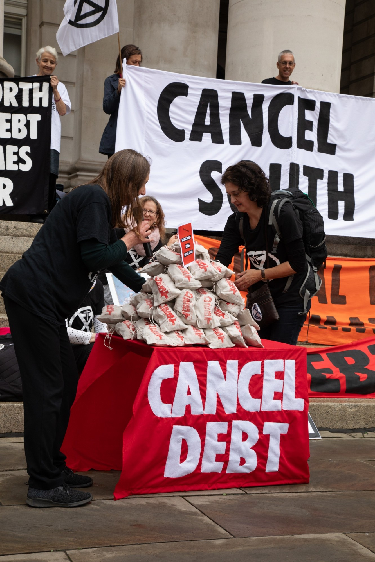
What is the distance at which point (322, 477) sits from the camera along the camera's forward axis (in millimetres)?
4090

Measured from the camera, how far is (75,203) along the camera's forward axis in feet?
10.8

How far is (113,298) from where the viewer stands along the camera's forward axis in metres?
5.64

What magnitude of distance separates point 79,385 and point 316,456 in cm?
180

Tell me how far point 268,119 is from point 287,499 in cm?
493

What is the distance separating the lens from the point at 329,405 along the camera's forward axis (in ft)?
17.8

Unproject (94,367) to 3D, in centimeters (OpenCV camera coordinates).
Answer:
(-60, 56, 407)

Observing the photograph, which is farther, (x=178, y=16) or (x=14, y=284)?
(x=178, y=16)

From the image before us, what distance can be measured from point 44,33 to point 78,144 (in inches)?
84.8

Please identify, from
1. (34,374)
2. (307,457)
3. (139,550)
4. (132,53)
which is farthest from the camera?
(132,53)

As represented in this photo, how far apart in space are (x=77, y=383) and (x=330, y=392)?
278cm

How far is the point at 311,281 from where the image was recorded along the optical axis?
438cm

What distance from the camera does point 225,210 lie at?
284 inches

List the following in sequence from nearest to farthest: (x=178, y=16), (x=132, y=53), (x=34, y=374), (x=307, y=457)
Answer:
(x=34, y=374) < (x=307, y=457) < (x=132, y=53) < (x=178, y=16)

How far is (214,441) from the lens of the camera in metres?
3.70

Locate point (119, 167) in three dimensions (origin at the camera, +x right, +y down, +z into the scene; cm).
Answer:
(-37, -61, 343)

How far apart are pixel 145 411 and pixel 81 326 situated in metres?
1.38

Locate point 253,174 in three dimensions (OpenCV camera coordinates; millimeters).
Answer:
(438, -701, 4191)

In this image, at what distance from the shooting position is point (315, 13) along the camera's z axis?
7.95 meters

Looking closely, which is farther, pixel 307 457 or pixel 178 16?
pixel 178 16

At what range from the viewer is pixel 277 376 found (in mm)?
3863

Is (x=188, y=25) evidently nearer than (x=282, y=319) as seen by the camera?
No

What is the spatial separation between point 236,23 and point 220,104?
1.65 metres
